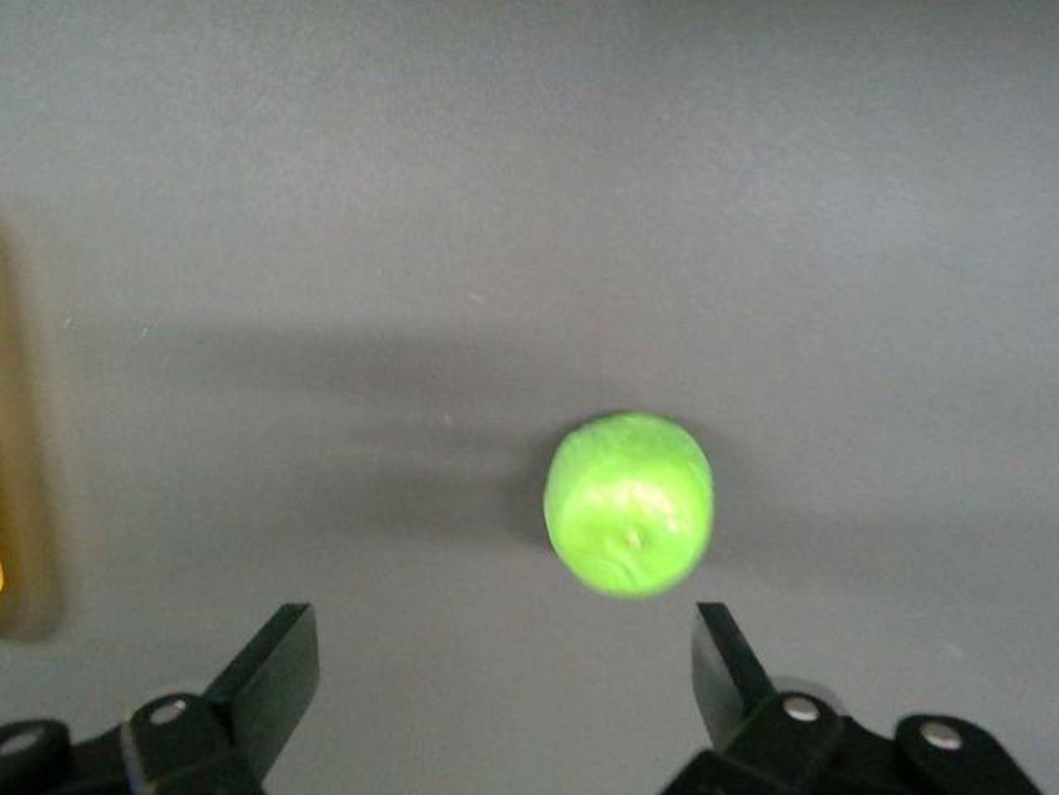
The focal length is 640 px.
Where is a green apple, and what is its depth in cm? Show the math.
Location: (629, 504)
Opposite edges: (628, 413), (628, 597)
Size in pixels = 597 - 413 = 184 px
Real size: about 7.8 cm
Distance from the camera = focal length * real size / size in pixels = 640 * 7.8 / 184 = 27.1 cm
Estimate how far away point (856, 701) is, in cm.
34.1
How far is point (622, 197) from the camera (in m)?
0.285
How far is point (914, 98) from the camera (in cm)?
26.5
